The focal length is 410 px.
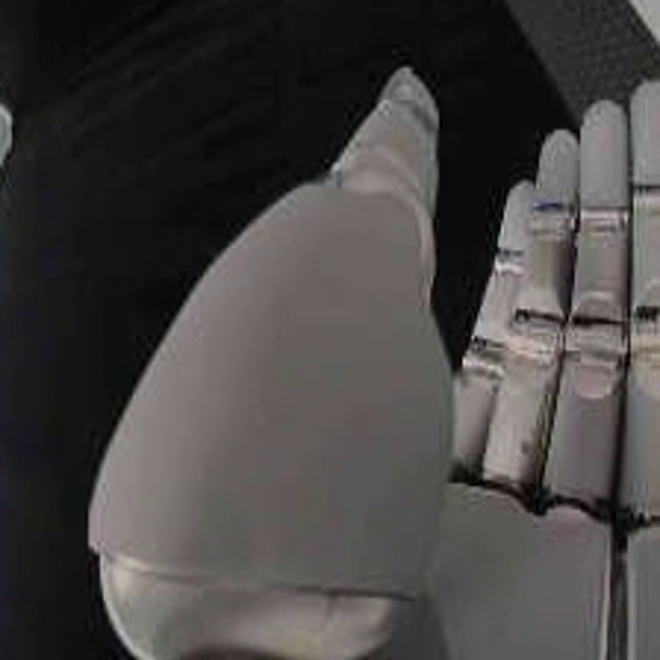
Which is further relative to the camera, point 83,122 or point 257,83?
point 83,122

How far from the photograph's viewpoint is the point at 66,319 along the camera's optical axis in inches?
40.35

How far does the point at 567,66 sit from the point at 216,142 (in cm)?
97.0

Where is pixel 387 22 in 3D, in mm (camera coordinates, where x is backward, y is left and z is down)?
(-1001, -147, -702)

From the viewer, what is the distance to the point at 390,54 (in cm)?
94.3

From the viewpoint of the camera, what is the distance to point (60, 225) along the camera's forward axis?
1.209 meters

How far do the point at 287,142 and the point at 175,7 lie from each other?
114.5 centimetres

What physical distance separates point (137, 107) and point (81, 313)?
2.163 feet

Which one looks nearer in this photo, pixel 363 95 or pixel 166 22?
pixel 363 95

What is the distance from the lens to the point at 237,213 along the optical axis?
921 millimetres

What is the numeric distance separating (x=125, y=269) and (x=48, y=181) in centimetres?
75.3

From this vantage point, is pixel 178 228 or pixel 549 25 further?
pixel 178 228

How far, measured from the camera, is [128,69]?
144.5 centimetres

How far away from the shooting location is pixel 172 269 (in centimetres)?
93.7

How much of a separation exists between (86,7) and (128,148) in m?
0.862

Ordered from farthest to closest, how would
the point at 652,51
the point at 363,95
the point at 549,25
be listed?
the point at 363,95 > the point at 549,25 > the point at 652,51

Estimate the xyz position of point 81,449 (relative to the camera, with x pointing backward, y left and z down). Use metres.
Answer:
(-0.847, 0.578, 0.236)

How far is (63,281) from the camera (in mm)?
1093

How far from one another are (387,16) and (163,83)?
32.20 inches

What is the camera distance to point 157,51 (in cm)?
140.1

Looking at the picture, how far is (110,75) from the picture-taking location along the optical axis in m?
1.496

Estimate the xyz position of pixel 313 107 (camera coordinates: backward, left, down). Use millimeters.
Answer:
(-961, 51, -449)

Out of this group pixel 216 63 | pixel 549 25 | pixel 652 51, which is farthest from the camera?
pixel 216 63
